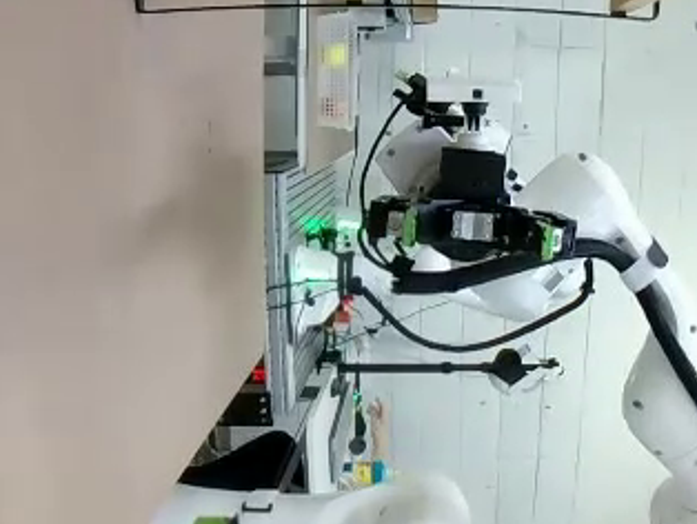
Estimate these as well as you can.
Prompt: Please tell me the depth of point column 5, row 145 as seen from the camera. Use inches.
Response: 14.7

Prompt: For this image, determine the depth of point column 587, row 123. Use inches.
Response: 136.5

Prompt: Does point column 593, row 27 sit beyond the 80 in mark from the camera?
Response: yes

